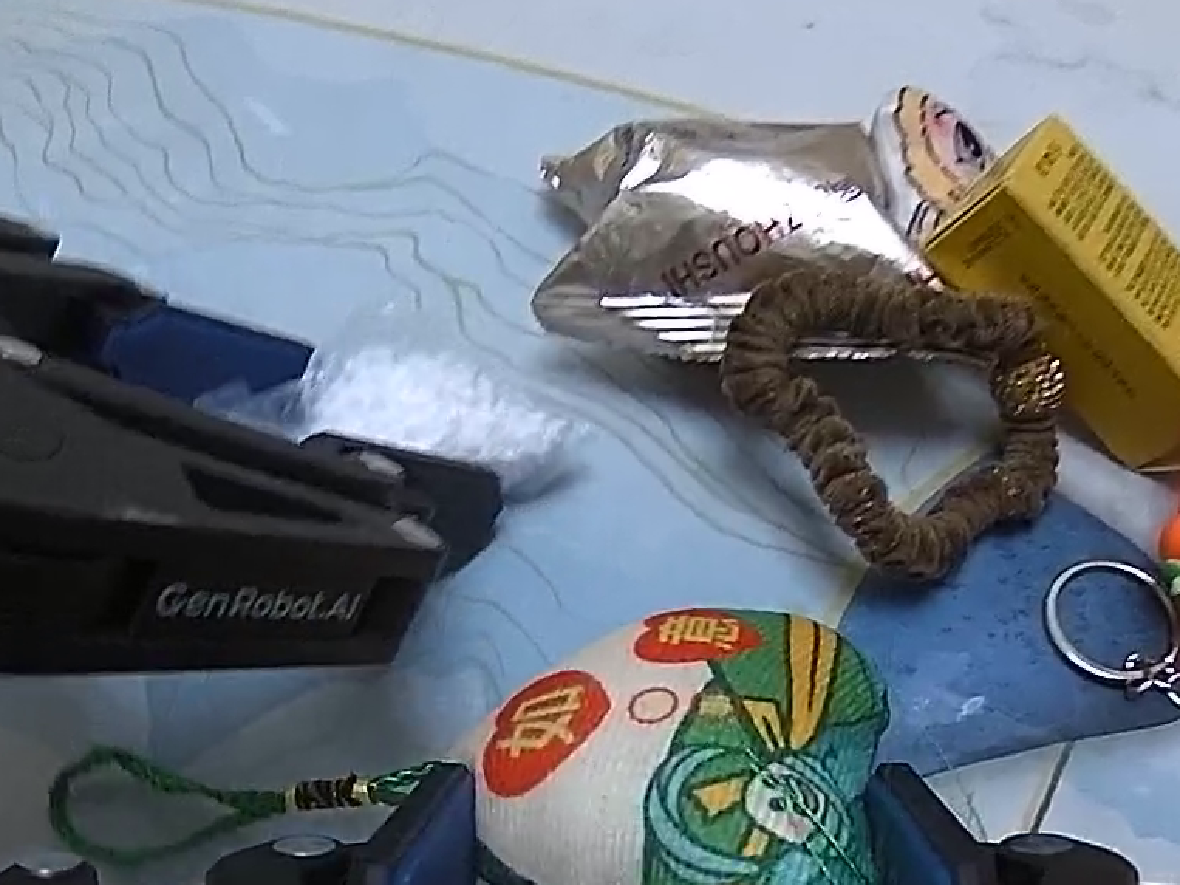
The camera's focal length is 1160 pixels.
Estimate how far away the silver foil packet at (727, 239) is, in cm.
23.8
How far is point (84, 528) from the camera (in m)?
0.103
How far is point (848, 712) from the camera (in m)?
0.140
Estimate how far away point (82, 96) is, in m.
0.333
